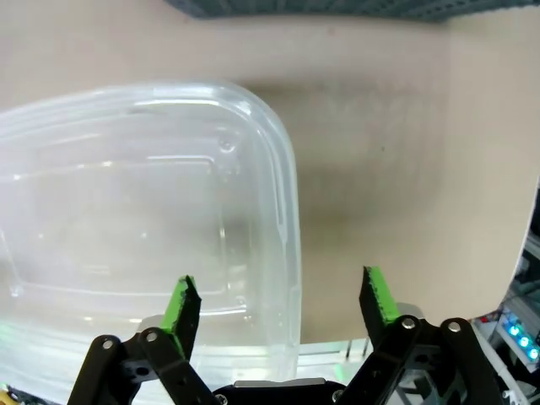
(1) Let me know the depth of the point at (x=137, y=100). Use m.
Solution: About 0.186 metres
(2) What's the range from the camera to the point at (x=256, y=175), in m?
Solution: About 0.207 metres
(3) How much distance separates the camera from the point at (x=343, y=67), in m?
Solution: About 0.184 metres
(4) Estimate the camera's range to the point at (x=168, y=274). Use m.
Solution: About 0.232 metres
